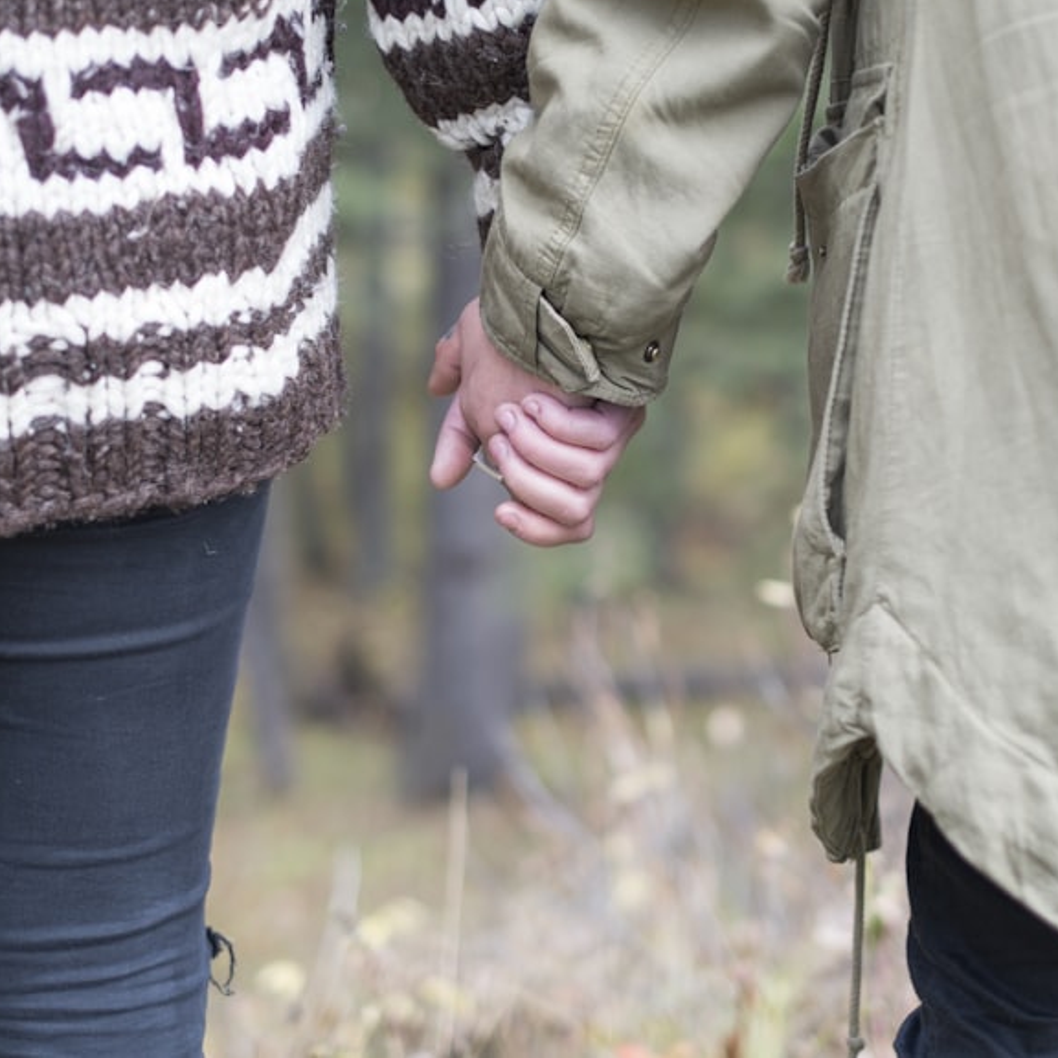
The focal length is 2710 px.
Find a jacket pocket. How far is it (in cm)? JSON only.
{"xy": [834, 342], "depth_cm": 152.7}
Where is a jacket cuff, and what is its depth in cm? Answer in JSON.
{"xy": [559, 340], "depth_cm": 158.5}
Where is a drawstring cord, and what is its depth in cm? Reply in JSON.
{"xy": [809, 123], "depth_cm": 159.3}
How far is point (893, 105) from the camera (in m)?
1.469
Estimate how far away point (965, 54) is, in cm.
142.9
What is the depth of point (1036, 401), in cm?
141.1
